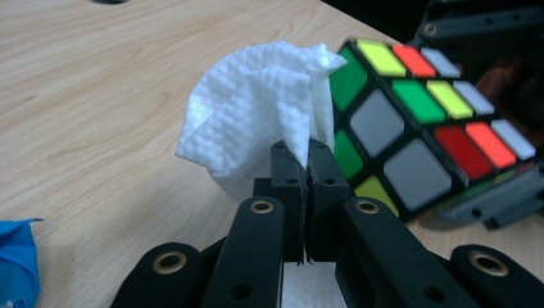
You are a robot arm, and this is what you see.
Query: From where the camera is, is the surface at (x=110, y=145) the more distant one compared to the surface at (x=27, y=63)? Reply YES or NO.
Result: NO
Query: distance camera the surface at (x=352, y=117)
Result: 3.5 in
Query: As seen in the photo, which lies farther from the camera: the surface at (x=236, y=231) or the surface at (x=415, y=72)?
Result: the surface at (x=415, y=72)
Query: Quick one: the surface at (x=122, y=53) or the surface at (x=493, y=34), which is farther out from the camera?
Result: the surface at (x=122, y=53)
